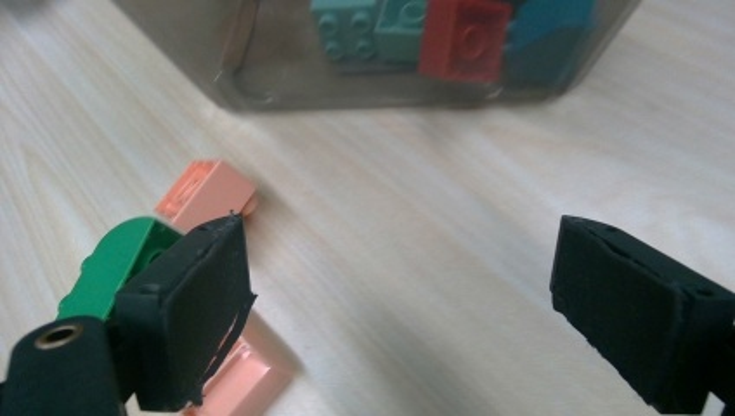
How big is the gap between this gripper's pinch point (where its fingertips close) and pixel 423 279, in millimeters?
53

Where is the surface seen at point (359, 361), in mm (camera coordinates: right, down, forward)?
(-3, 60, 148)

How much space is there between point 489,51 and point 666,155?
9.3 cm

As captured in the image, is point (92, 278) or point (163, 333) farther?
point (92, 278)

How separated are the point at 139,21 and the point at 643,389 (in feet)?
0.621

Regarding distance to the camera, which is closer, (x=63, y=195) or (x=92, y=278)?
(x=92, y=278)

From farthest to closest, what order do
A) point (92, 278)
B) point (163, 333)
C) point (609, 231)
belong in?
point (92, 278), point (609, 231), point (163, 333)

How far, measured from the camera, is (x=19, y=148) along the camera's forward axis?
22.0cm

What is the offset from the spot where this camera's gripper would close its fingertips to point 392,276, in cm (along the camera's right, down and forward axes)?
(0.2, 2.3, 4.7)

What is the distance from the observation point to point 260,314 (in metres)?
0.161

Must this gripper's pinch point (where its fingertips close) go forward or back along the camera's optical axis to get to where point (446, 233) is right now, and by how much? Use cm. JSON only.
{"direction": "forward", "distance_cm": 5.2}

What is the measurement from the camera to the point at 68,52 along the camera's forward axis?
250 millimetres

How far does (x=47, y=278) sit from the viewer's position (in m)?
0.182

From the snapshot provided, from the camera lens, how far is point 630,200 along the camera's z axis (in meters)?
0.159

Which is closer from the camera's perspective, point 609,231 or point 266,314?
point 609,231

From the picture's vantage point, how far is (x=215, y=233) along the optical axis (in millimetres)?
82

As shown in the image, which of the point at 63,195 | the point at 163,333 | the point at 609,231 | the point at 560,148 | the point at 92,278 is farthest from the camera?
the point at 63,195

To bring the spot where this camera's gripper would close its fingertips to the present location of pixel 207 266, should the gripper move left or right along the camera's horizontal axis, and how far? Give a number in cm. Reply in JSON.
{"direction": "left", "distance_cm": 4.0}

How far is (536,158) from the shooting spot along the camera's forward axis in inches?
6.79

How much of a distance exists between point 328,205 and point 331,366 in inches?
2.76

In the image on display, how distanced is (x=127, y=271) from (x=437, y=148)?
14.2 centimetres

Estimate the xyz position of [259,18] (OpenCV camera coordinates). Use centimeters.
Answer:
(-4.0, -7.1, 14.1)

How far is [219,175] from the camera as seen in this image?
15.2 cm

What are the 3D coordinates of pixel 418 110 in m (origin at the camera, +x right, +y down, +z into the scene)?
(0.026, -0.050, 0.192)

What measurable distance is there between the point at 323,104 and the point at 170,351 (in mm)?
152

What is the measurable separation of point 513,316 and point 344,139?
0.369 feet

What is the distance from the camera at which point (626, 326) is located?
0.072m
